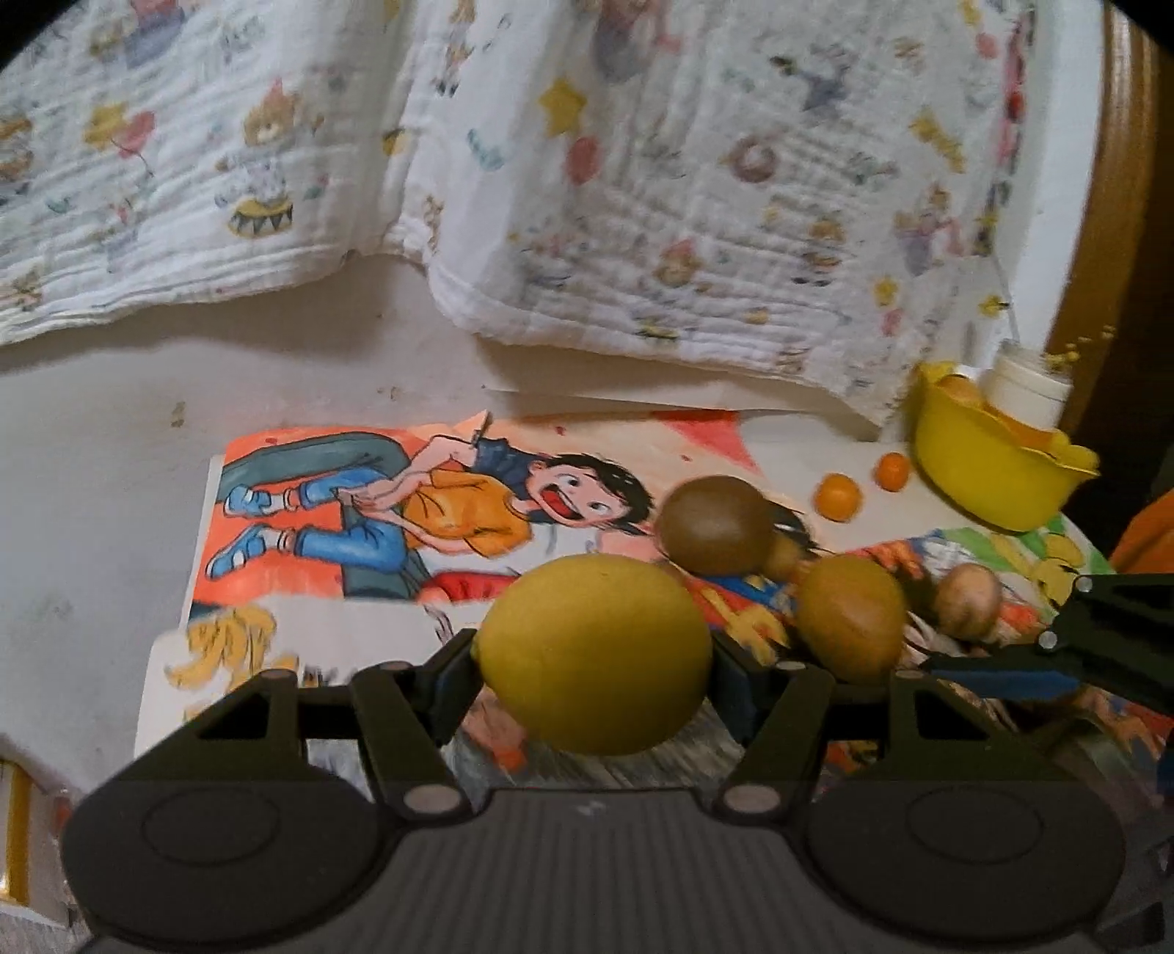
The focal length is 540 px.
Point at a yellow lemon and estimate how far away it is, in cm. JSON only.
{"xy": [596, 647], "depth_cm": 12.5}
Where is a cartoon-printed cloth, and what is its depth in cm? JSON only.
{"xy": [756, 187], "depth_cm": 30.2}
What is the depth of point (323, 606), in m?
0.216
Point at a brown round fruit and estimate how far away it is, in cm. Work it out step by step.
Location: (715, 525)
Endpoints: (656, 525), (773, 525)
Span in the image = 773 - 656 = 117 px
Physical span ≈ 6.5 cm
Depth = focal length × physical span / span in the image = 540 × 6.5 / 117 = 30.0 cm
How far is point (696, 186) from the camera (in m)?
0.289
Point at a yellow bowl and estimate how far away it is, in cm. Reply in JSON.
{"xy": [992, 468], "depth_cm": 38.1}
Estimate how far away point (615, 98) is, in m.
0.226
